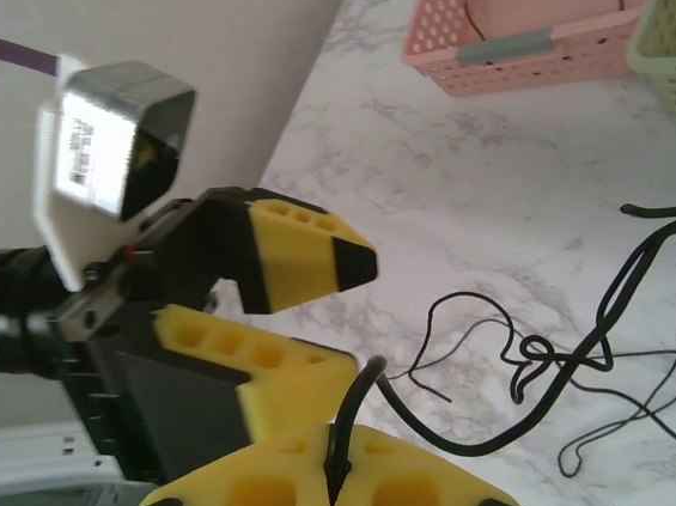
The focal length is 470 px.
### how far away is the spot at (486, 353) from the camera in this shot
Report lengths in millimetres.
395 millimetres

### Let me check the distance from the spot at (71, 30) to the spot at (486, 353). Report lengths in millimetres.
582 millimetres

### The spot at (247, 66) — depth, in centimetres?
71.2 centimetres

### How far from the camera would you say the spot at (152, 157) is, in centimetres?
15.1 centimetres

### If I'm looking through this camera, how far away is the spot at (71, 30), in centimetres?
55.5 centimetres

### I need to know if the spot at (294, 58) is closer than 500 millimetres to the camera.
no

